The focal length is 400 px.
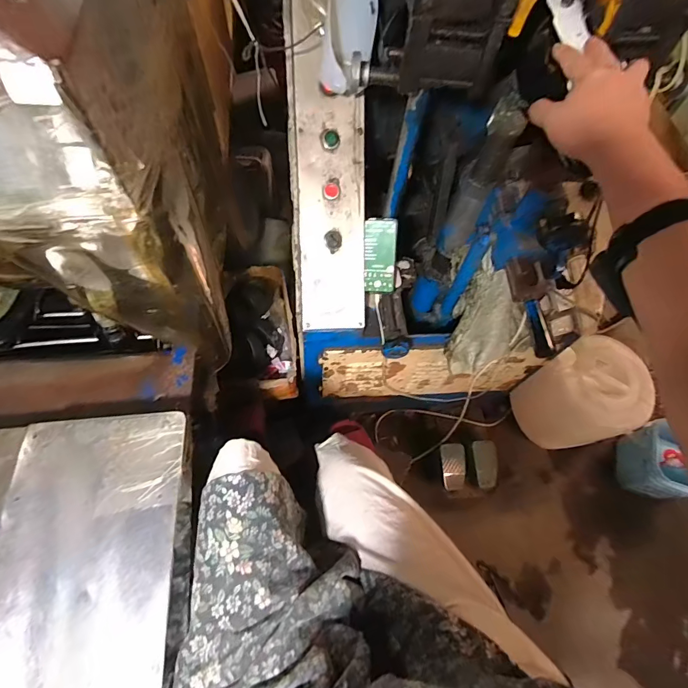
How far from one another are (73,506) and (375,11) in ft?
2.75

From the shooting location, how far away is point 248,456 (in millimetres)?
543

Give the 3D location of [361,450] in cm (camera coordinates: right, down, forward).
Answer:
(3.3, 19.9, 74.9)

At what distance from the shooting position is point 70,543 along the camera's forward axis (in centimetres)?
50.9

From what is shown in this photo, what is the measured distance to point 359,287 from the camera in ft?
2.68

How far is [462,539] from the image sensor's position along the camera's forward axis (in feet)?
4.30

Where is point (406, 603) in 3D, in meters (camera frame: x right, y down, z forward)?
(0.076, 0.317, 0.489)

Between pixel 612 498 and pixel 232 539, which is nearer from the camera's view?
pixel 232 539

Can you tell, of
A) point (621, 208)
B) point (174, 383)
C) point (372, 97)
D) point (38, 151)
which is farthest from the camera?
point (372, 97)

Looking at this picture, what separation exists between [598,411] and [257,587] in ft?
3.80

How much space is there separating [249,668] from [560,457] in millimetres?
1325

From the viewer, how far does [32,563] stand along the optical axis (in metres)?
0.49

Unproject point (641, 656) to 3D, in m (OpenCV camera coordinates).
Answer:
(0.844, 0.884, 1.134)

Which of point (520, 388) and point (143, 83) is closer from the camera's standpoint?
point (143, 83)

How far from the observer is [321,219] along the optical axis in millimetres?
778

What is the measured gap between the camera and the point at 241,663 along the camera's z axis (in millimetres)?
425

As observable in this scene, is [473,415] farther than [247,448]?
Yes

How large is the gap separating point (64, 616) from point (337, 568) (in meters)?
0.33

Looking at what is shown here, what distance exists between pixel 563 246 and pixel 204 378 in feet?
2.20

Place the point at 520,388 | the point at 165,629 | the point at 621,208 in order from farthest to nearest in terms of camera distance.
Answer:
the point at 520,388 → the point at 165,629 → the point at 621,208

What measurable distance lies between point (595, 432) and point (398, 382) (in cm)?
69.3

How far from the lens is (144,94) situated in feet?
1.41

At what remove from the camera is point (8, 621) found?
1.524 feet
